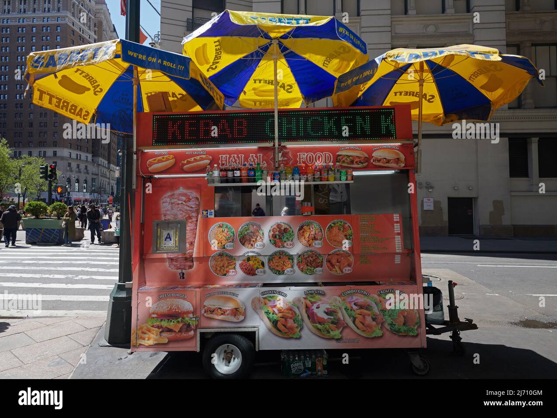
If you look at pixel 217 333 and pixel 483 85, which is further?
pixel 483 85

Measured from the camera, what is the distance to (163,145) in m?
4.43

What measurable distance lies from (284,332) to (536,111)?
912 inches

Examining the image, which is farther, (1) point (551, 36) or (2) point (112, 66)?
(1) point (551, 36)

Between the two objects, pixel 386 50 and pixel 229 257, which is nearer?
pixel 229 257

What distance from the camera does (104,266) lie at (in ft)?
39.5

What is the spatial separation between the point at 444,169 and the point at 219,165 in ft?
63.6

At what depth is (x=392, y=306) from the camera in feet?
13.6

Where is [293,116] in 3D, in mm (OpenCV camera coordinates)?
(198, -1190, 4425)

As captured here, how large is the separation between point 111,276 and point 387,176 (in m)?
9.05

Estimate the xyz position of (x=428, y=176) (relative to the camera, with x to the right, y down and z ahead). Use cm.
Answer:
(906, -193, 2056)

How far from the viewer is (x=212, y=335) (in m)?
4.20

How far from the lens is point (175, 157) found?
446 cm

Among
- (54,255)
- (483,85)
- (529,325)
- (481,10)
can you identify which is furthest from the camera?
(481,10)

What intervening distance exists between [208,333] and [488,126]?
2197cm

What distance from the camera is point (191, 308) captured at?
4.15 meters

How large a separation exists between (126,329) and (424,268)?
32.0 feet

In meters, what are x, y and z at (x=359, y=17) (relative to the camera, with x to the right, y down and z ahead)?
(5.00, -11.85, 21.13)

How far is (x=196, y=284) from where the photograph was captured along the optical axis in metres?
4.45

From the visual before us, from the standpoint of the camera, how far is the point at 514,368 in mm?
4462

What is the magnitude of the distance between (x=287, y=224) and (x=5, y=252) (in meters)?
16.2

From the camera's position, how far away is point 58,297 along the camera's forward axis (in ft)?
26.9

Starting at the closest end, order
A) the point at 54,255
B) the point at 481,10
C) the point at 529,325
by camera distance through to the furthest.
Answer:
the point at 529,325
the point at 54,255
the point at 481,10
